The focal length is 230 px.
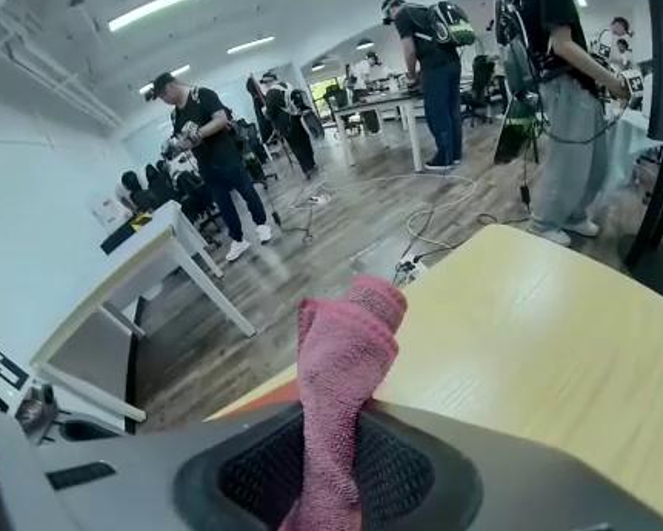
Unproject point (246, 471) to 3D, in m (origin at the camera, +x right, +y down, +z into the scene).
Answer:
(-0.029, 0.069, 0.059)

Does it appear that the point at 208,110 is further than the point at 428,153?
No

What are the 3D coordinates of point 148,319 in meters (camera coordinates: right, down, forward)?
(-1.787, 0.503, 1.881)

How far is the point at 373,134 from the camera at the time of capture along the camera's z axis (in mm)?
4096

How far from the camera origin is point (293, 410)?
8.3cm

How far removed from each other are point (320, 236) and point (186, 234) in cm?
105.0

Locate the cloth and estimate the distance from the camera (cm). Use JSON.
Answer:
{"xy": [337, 404], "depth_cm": 8.1}

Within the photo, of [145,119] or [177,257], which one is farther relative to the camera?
[145,119]

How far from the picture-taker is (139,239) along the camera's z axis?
958 mm

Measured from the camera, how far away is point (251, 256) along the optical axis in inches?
79.81

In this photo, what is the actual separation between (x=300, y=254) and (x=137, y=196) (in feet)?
6.586

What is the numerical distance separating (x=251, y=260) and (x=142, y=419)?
1.432m

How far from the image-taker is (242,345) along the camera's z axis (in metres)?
1.265

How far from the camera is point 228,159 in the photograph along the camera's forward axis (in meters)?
1.697

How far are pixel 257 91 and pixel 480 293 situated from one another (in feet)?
13.193

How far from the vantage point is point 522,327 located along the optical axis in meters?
0.189

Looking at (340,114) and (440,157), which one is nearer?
(440,157)

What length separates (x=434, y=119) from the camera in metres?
1.762
